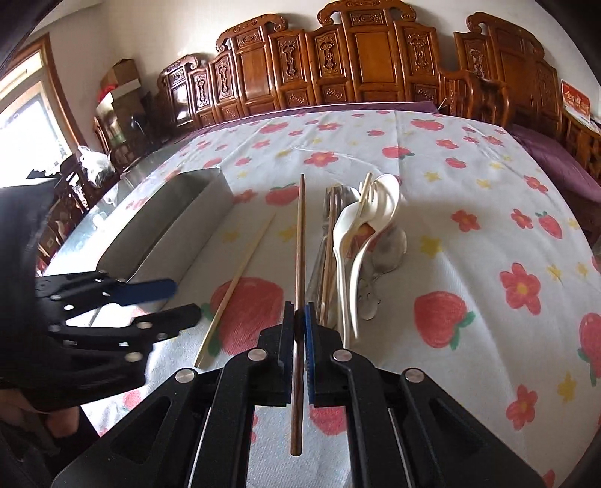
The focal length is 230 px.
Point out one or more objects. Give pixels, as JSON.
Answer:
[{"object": "dark chopstick", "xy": [299, 263]}]

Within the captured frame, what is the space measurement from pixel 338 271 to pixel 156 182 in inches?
22.17

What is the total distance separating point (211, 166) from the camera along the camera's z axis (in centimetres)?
45.7

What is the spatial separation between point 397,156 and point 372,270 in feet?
0.760

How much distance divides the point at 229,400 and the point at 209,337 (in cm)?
14.2

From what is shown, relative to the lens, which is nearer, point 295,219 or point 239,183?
point 295,219

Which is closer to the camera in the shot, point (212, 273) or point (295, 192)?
point (212, 273)

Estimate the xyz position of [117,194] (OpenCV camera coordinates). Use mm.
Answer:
(-624, -202, 597)

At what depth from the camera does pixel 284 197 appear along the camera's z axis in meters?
0.298

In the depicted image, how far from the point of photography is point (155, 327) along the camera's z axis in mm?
116

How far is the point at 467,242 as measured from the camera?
0.186 meters

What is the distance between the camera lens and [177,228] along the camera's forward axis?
226 mm

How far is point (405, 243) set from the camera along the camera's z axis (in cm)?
18.8

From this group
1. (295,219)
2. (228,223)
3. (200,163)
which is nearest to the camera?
(295,219)

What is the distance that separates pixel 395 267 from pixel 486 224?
0.132m

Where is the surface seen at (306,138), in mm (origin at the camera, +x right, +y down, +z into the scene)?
(15, -235, 433)

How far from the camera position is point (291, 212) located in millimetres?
273

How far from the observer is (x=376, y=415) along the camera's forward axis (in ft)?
0.166
